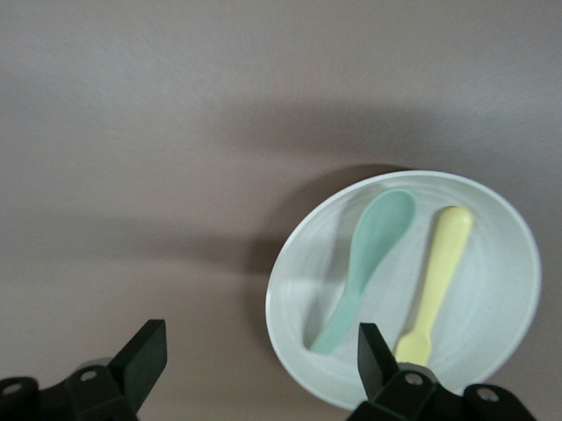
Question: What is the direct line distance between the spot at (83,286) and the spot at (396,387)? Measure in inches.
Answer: Approx. 9.4 in.

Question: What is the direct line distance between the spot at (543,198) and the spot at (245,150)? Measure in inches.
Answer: Approx. 9.0 in.

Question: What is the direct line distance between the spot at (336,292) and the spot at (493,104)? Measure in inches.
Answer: Approx. 6.9 in.

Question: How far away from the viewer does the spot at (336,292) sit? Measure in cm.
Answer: Approx. 26.7 cm.

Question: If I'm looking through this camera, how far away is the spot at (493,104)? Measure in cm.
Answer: Approx. 23.3 cm.

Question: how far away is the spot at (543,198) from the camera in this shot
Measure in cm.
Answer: Approx. 25.6 cm.

